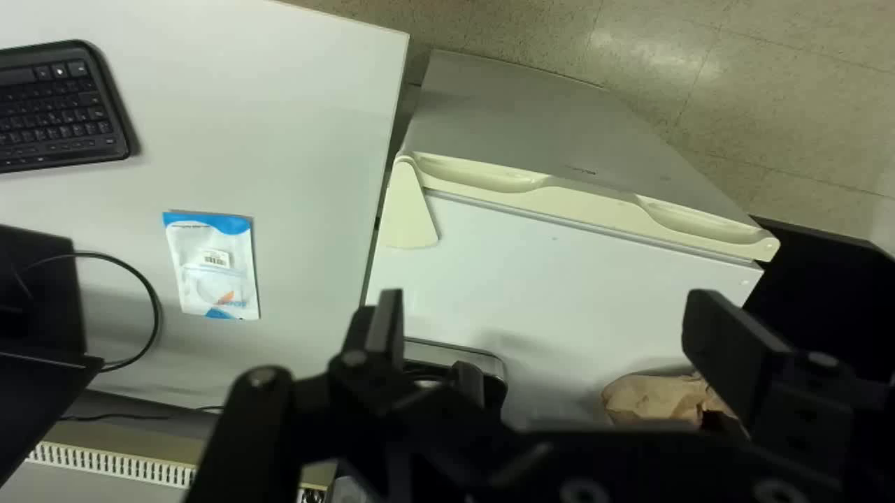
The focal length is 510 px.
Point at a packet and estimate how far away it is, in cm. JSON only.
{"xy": [212, 265], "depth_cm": 75.6}
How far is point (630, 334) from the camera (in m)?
0.656
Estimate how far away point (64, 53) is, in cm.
58.9
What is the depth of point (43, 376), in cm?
74.6
